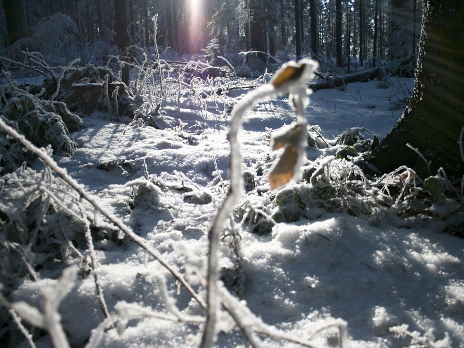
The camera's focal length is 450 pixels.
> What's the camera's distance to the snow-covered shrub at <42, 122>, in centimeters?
approx. 375 centimeters
